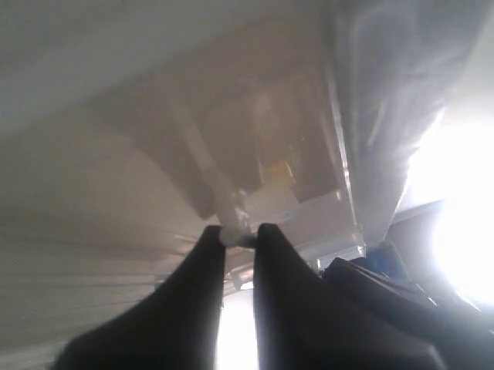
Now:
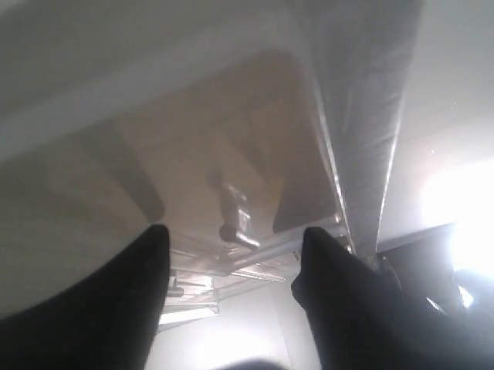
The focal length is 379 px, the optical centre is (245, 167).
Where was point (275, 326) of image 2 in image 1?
hidden
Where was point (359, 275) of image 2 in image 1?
on the gripper
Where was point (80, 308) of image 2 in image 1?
on the gripper
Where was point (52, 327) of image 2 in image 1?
on the gripper
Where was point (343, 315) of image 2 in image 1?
on the gripper
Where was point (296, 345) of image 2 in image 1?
hidden
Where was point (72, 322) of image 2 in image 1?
on the gripper
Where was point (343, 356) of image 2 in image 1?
on the gripper
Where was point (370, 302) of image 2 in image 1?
on the gripper
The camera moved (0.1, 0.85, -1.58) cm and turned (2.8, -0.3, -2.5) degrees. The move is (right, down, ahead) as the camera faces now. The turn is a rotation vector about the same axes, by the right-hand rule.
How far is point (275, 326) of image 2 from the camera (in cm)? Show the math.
Match in image 1: hidden, so can't triangulate
Depth by eye ≈ 84.5 cm
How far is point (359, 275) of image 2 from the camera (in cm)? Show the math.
Match in image 1: it moves with the camera, so can't triangulate
Depth by eye ≈ 8.8 cm
